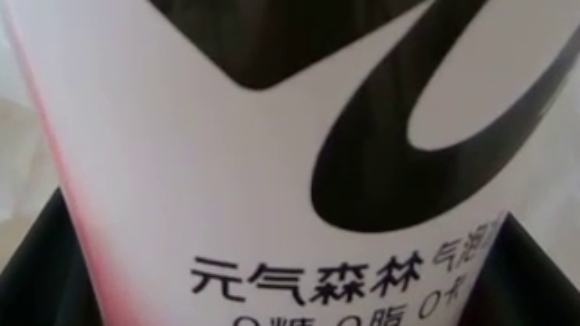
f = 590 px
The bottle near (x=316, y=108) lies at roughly 0.052 m from the camera.
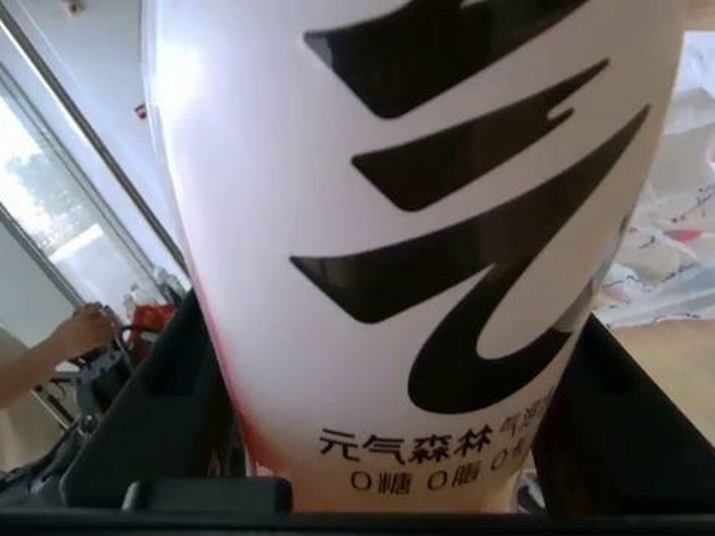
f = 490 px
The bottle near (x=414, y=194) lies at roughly 0.051 m from the camera.
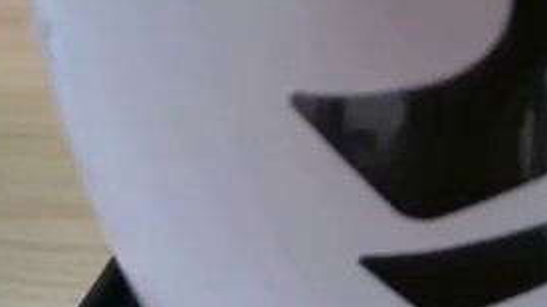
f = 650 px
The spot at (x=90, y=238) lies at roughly 0.245 m from the camera.
